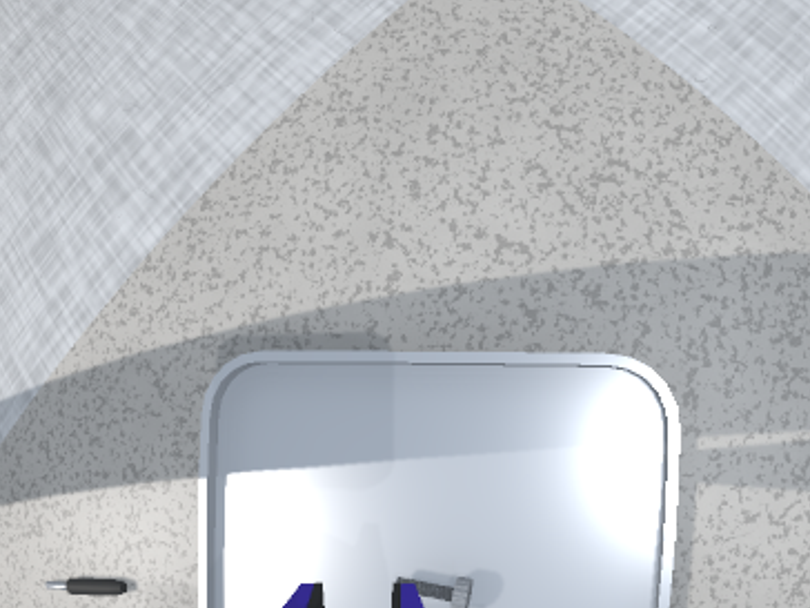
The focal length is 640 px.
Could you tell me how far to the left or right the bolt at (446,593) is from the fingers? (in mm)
25 millimetres to the right
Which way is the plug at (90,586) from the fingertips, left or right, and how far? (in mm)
140 millimetres to the left
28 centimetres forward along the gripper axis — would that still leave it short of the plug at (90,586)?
No
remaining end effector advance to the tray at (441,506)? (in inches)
4.0 inches
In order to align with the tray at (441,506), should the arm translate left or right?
Right
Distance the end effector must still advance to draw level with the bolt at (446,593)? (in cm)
8.4 centimetres
